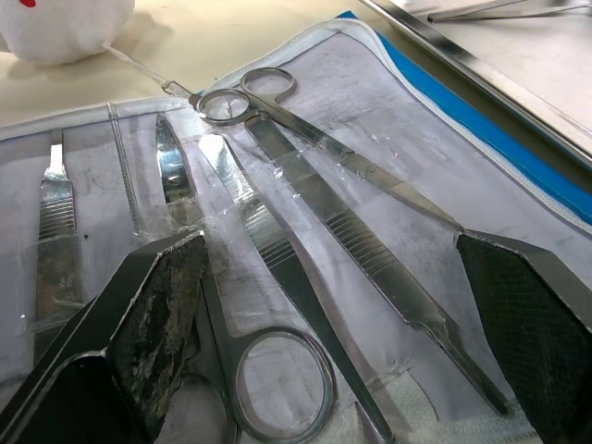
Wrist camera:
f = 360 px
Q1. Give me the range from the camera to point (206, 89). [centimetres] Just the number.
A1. 15.3

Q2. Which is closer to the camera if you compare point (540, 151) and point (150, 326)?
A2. point (150, 326)

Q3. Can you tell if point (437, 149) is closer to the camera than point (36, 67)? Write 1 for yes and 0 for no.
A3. 1

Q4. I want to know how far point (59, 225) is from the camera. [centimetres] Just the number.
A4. 10.8

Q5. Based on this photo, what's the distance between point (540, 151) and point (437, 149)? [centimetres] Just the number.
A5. 3.5

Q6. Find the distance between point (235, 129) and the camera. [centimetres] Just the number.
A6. 13.5

